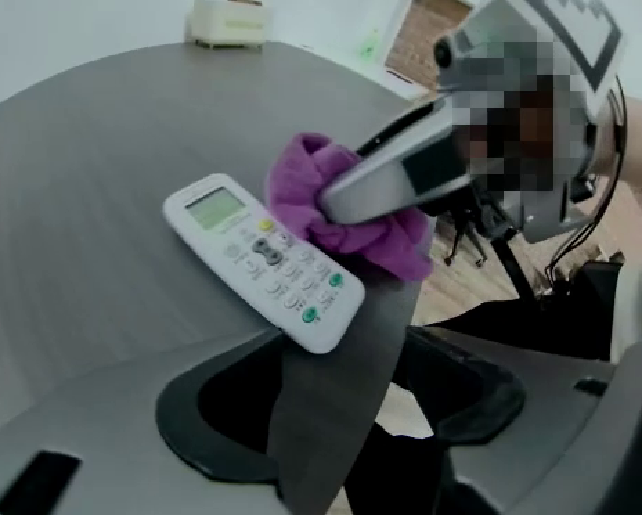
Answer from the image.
Prompt: Point to the cloth, then give the depth in millimeters. Write 'none' for anything that's not in the picture.
Response: (364, 230), 130 mm

Prompt: Verify: the point at (231, 134) has smaller depth from the camera than the point at (190, 314). True or false?
Response: False.

Prompt: Find the white remote control. Give the pixel, then the depth in millimeters. Write 'none' for anything that's not in the picture.
Response: (263, 260), 111 mm

Prompt: What's the camera depth reading for the point at (259, 316)?
Response: 116 mm.

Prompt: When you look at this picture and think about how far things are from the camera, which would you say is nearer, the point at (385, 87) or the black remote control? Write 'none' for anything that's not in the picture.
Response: none

